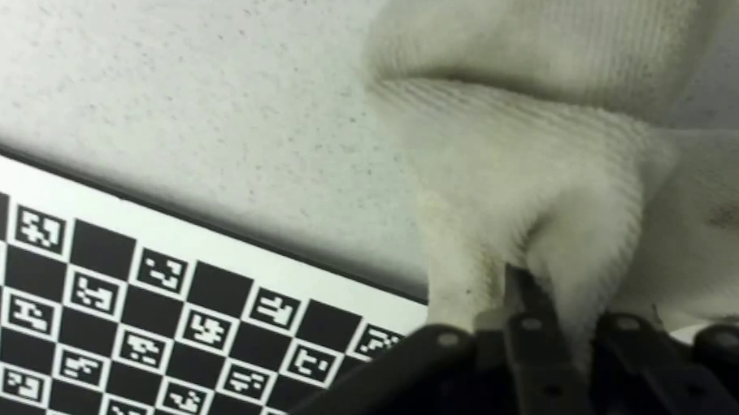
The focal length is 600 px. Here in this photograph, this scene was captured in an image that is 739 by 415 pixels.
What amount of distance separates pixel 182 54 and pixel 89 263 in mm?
130

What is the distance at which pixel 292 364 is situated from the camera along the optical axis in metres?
0.358

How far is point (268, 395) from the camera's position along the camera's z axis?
1.224 ft

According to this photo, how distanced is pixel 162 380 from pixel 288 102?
0.199 meters

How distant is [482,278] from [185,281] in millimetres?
220

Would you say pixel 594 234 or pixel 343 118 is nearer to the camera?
pixel 594 234

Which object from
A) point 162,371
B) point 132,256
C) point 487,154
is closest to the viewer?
point 487,154

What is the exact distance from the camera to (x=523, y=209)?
13.8 cm

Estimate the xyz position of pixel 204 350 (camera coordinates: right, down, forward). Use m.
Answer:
(-0.095, 0.084, 0.358)

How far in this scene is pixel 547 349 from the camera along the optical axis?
0.369ft

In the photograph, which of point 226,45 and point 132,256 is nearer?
point 226,45

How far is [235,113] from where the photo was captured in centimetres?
28.8

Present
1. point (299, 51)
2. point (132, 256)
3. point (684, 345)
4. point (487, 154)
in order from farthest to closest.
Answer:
point (132, 256), point (299, 51), point (487, 154), point (684, 345)

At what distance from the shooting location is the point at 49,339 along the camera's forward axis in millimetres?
361

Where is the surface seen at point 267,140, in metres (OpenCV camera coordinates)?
(-0.048, -0.032, 0.295)

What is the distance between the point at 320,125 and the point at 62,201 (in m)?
0.135

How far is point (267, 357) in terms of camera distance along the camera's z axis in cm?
35.7

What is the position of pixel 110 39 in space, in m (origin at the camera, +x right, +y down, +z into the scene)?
(-0.111, -0.073, 0.273)

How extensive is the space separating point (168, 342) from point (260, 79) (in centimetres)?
17.1

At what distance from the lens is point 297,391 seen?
36.7 centimetres

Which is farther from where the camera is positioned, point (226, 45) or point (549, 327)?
point (226, 45)

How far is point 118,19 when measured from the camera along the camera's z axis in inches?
10.56

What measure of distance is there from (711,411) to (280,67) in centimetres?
23.0
